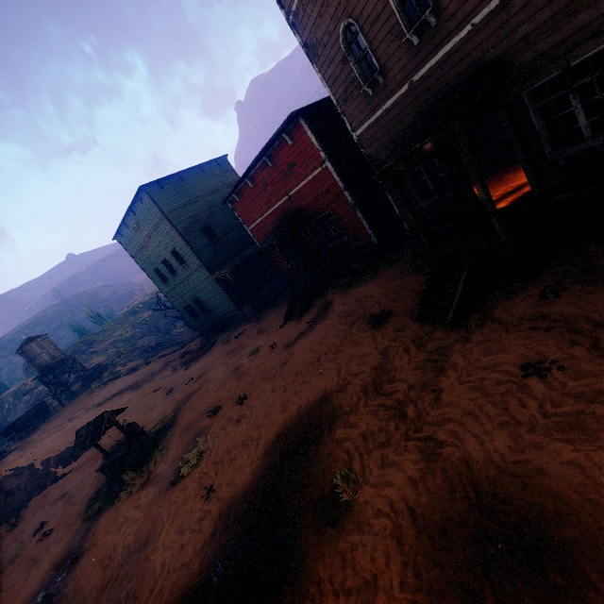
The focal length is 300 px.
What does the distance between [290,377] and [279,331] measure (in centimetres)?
484

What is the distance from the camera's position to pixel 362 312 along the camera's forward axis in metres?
10.3

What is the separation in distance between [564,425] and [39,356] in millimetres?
35520

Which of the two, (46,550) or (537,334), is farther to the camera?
(46,550)

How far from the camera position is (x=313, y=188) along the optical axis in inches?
537

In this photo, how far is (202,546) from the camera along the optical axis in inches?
231

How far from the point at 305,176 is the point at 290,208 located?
212 centimetres

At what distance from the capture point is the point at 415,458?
15.5ft

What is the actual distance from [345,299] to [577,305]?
24.4 feet

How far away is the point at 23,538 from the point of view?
12.4 m

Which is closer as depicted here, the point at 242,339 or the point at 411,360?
the point at 411,360

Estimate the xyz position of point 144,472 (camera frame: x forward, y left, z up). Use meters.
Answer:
(10.27, 5.35, -5.79)

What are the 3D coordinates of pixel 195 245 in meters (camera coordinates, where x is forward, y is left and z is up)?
(20.92, 7.36, 3.89)

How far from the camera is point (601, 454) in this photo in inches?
133

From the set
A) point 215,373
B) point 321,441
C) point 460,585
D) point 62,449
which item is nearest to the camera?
point 460,585

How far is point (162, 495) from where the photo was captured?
27.4ft

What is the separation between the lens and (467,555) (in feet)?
11.0

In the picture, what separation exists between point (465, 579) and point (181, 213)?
22.2m

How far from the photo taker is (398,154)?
6.94 m

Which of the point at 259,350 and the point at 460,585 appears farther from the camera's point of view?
the point at 259,350

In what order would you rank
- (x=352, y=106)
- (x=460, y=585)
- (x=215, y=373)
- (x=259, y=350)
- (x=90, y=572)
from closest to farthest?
1. (x=460, y=585)
2. (x=90, y=572)
3. (x=352, y=106)
4. (x=259, y=350)
5. (x=215, y=373)

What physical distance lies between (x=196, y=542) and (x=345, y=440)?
3.64 meters

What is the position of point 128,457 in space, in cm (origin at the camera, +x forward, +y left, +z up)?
(1128, 647, -580)
